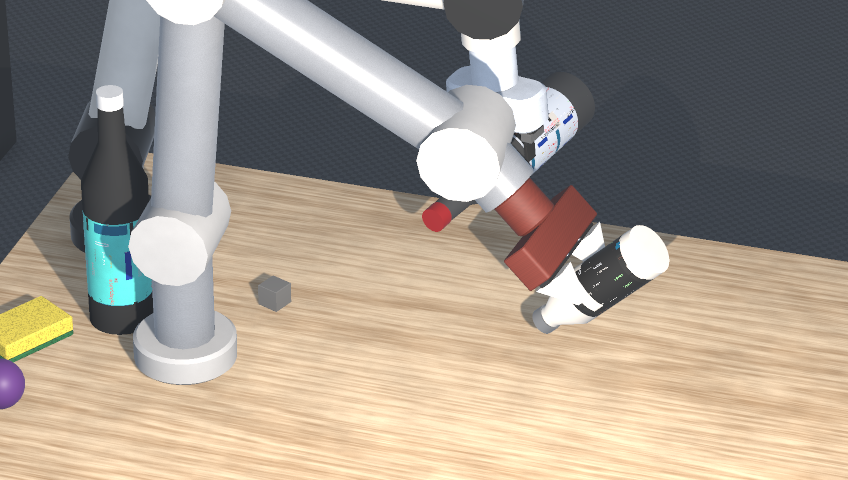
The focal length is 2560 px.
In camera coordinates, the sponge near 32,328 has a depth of 9.6 feet.
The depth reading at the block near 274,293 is 9.9 feet.
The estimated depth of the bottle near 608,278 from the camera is 8.9 feet.
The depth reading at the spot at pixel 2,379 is 9.2 feet.
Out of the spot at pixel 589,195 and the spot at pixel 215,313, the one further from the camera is the spot at pixel 589,195.
